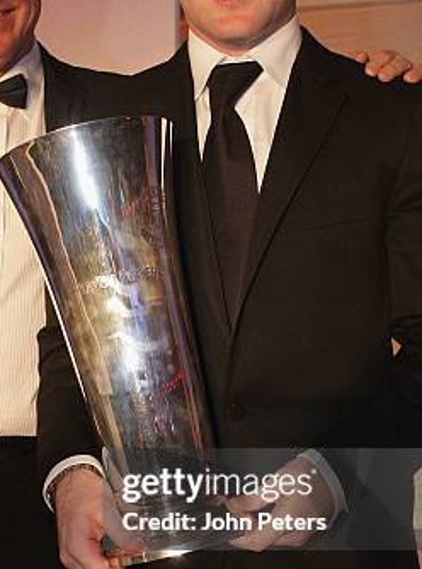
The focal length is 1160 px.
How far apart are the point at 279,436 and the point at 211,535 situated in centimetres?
14

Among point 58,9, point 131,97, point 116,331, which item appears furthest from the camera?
point 58,9

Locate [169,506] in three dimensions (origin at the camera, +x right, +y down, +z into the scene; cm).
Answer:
(-4, 20, 103)

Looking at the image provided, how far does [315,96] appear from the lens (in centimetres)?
118

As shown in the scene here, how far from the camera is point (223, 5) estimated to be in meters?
1.17

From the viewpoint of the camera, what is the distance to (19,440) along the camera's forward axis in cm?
147

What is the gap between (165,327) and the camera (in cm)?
106

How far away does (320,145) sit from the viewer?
1146mm

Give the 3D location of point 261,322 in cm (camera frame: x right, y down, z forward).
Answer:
(5, 4, 113)

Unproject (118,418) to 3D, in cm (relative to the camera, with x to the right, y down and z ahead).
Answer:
(-8, 12, 105)

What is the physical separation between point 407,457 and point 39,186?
42 centimetres

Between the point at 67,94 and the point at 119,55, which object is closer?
the point at 67,94

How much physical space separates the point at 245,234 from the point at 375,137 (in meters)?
0.16

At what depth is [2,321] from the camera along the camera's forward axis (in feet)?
4.77

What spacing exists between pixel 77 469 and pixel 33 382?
0.38 meters

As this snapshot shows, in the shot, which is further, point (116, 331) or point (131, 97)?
point (131, 97)

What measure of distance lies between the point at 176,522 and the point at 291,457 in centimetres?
14

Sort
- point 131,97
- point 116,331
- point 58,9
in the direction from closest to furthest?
point 116,331 < point 131,97 < point 58,9

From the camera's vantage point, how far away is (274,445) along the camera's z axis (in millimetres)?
1133

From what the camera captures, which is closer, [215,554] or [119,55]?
[215,554]

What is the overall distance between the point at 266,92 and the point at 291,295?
0.73 ft

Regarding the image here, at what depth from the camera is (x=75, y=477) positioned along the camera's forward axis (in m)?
1.10

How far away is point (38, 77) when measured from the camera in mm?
1558
